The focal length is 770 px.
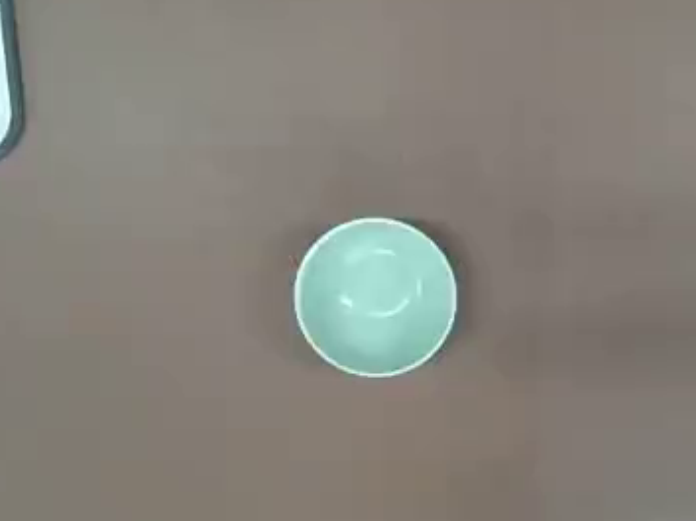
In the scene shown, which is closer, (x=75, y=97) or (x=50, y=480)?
(x=75, y=97)

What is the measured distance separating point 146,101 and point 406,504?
1.274ft

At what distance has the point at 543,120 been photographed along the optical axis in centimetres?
59.3

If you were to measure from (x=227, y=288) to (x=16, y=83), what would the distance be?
219mm

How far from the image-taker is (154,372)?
25.51 inches

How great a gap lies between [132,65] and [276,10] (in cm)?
11.7

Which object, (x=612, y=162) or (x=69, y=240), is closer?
(x=612, y=162)

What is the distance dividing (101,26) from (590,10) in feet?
1.219

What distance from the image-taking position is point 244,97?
612 mm

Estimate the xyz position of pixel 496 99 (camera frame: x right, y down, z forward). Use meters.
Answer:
(0.116, -0.125, 0.594)

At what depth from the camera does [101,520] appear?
66.9 cm

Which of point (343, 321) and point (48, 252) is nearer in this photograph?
point (343, 321)

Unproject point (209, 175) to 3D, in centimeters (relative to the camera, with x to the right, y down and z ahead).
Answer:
(-10.6, -6.5, 62.3)

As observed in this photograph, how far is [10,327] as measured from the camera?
0.654m

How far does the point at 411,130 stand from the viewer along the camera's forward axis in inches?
23.77

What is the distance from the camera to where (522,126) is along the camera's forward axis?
1.951ft

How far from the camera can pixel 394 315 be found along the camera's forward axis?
601mm

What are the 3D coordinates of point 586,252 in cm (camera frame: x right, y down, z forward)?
(19.4, -0.7, 60.2)

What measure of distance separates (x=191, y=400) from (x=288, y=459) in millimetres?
94

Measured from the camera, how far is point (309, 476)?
64.8cm

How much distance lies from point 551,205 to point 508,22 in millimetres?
144
